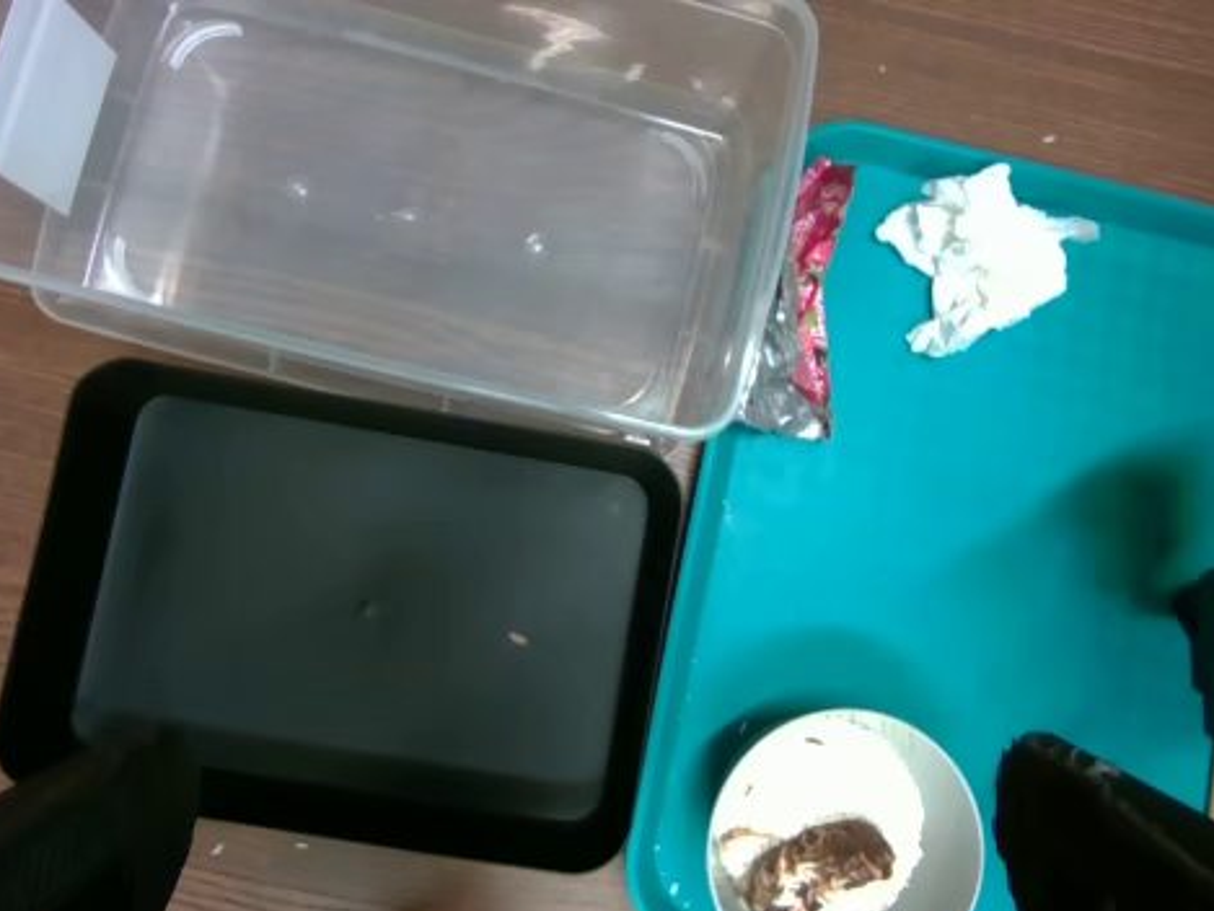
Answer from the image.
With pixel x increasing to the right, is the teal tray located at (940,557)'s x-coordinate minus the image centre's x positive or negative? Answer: Positive
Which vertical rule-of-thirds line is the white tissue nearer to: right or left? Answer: Right
